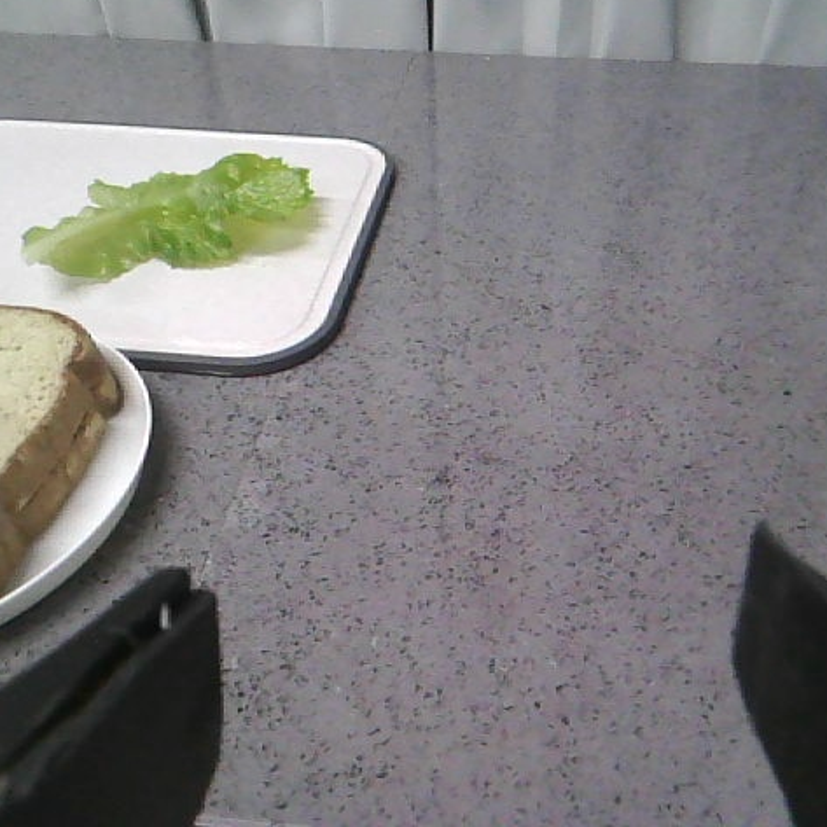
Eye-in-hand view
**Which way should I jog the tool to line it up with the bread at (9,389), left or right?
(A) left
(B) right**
(A) left

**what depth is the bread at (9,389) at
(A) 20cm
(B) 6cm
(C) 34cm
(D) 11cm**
(C) 34cm

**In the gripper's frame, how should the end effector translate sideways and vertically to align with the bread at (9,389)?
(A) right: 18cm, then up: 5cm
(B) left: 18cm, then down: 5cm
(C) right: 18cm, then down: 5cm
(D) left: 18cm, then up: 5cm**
(B) left: 18cm, then down: 5cm

